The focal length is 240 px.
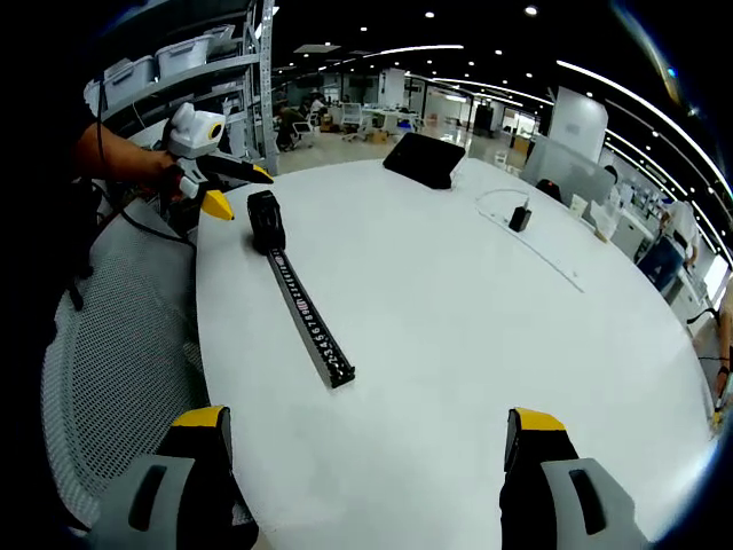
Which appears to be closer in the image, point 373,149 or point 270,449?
point 270,449

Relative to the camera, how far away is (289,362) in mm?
228

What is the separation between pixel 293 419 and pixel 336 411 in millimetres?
40

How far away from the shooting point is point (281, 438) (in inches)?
6.84

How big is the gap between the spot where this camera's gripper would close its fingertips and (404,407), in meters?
0.095

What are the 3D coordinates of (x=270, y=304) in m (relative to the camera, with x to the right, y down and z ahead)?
(-0.120, 0.016, 0.279)

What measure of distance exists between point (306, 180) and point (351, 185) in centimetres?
12.2

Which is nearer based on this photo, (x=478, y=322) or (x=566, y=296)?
(x=478, y=322)

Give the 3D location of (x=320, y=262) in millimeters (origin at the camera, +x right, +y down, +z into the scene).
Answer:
(-68, -39, 334)

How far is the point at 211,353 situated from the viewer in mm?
223

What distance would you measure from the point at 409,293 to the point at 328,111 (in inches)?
196.07

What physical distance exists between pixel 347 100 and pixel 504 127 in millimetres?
3705

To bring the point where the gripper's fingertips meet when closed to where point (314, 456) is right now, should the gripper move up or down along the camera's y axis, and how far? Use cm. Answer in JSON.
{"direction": "down", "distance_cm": 7.8}

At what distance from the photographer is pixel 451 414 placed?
0.650 ft

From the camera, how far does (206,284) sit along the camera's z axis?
29.4cm

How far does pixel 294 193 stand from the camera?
0.496m

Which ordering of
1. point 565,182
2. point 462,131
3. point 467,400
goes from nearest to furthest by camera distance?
point 467,400
point 565,182
point 462,131

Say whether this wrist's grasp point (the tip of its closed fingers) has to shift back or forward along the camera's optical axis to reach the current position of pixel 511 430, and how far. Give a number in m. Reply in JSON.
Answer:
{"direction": "back", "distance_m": 0.040}

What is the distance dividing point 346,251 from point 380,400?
0.724 ft

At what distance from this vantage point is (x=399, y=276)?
32.2 centimetres

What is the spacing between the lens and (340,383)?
0.700 feet

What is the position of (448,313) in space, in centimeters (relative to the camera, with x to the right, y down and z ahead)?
(9.6, 2.8, 28.3)

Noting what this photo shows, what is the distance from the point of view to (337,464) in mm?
163

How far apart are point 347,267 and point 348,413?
0.194m

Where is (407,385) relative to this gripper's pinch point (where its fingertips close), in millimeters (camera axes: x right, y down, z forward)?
(33, 29, 93)

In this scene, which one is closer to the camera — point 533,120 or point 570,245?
point 570,245

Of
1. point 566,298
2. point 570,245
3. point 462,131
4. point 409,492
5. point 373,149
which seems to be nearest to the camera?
point 409,492
